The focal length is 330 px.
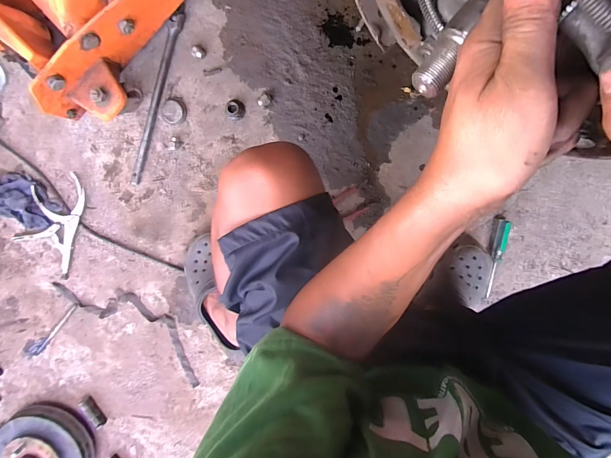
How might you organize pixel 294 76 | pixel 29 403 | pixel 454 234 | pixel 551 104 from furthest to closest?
pixel 29 403 > pixel 294 76 > pixel 454 234 > pixel 551 104

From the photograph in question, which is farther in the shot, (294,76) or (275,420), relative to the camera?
(294,76)

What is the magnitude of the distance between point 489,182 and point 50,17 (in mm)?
755

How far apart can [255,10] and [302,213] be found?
542 millimetres

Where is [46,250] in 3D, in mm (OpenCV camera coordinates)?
(-596, 49, 764)

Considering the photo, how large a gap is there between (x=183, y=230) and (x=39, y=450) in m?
0.608

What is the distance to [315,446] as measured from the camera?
0.700ft

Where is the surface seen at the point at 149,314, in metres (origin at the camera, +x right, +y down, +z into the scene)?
(-0.358, 0.196, 0.761)

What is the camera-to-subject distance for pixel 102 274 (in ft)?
2.503

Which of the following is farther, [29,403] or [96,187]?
[29,403]

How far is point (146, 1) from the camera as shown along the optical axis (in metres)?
0.590

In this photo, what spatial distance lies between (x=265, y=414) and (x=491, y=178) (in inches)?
8.07

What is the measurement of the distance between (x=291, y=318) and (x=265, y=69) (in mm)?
553

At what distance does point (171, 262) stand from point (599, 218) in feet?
3.016

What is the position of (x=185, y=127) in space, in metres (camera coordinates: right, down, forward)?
(-0.257, -0.216, 0.707)

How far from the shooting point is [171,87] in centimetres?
69.6

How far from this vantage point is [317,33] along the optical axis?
2.186 ft

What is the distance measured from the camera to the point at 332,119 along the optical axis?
68.5cm

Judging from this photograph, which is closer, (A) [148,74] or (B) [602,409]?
(B) [602,409]

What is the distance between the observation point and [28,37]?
0.537 meters

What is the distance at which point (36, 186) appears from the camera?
737mm

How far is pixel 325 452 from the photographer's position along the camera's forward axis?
0.212 meters

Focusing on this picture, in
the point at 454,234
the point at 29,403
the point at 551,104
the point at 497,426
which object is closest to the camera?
the point at 551,104
